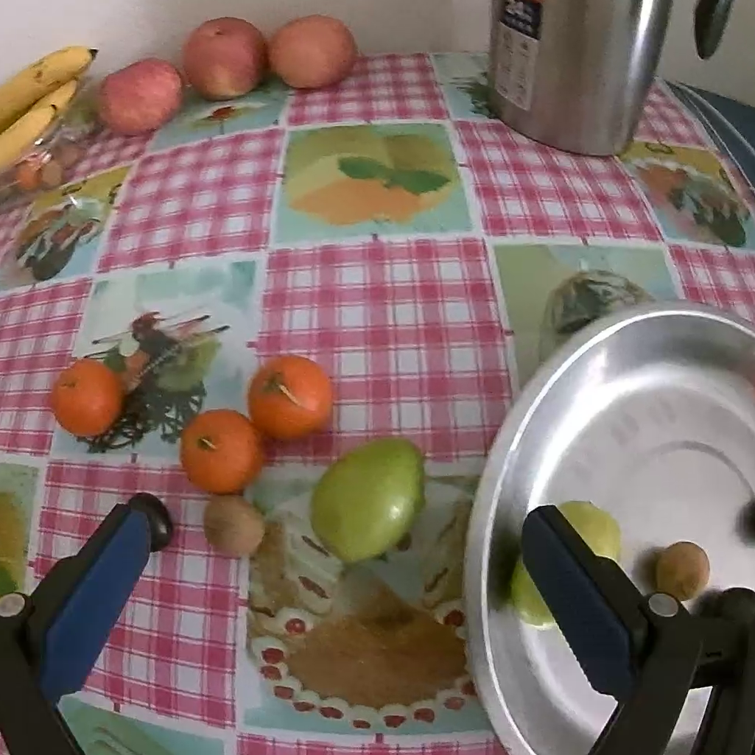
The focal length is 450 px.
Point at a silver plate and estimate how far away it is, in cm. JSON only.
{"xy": [667, 415], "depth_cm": 17.8}
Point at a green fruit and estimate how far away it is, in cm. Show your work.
Pixel: (369, 498)
Endpoints: (319, 539), (422, 457)
Size in the image = sqrt((422 - 319)**2 + (539 - 457)**2) = 132 px
True size ~ 4.9 cm
Depth = focal length * true size / size in the image = 450 * 4.9 / 132 = 16.7 cm
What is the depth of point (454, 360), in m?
0.21
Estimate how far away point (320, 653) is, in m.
0.16
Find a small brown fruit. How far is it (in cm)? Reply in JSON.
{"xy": [233, 524], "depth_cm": 17.2}
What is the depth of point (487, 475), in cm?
15.4
